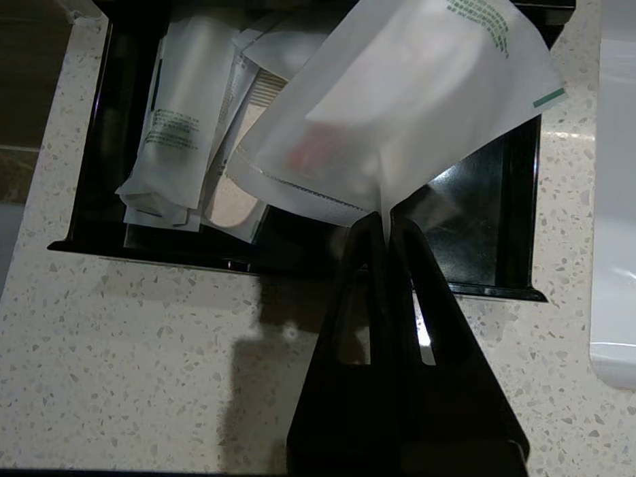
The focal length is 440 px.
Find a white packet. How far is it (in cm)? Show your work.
Pixel: (175, 150)
Opposite edges: (155, 99), (219, 119)
Span in pixels = sqrt((219 - 155)^2 + (119 - 99)^2) = 67 px
Physical span: about 2.9 cm
Depth = focal length * physical span / span in pixels = 440 * 2.9 / 67 = 19.0 cm
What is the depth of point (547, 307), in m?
0.22
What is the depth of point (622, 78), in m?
0.38
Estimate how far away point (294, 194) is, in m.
0.14
